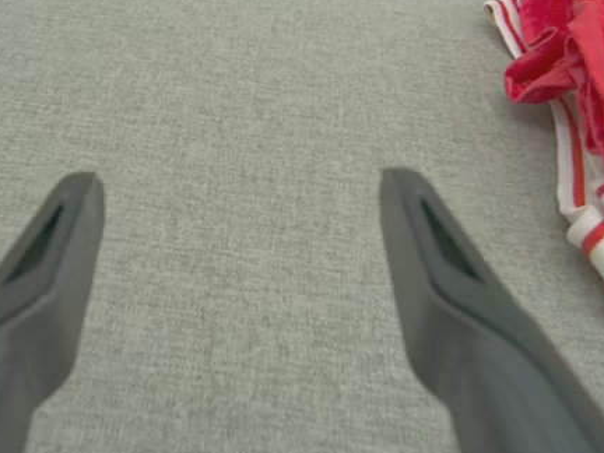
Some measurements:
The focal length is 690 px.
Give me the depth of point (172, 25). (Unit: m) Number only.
0.274

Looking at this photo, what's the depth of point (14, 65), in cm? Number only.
23.5

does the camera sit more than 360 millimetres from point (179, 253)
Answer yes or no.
No.

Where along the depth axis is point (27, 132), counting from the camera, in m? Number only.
0.211

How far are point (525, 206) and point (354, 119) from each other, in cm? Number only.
6.2

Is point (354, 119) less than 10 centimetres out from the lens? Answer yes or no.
No.

